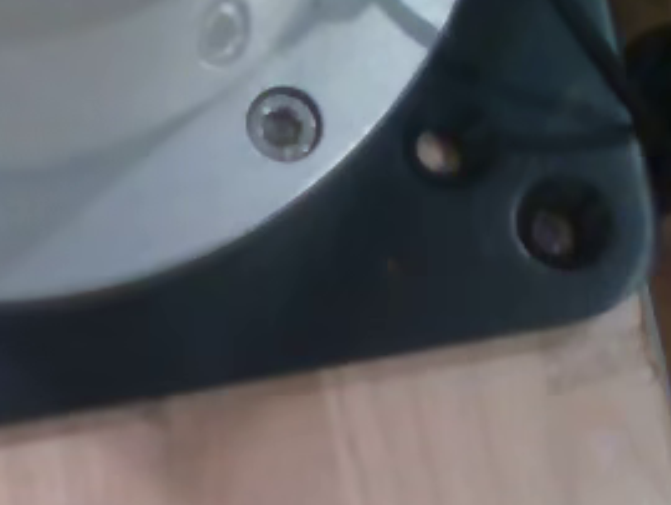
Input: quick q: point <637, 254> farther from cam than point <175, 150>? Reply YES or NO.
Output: YES
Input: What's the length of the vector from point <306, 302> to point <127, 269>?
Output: 0.8 in or so.
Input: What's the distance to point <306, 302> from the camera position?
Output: Looks like 6.6 in.
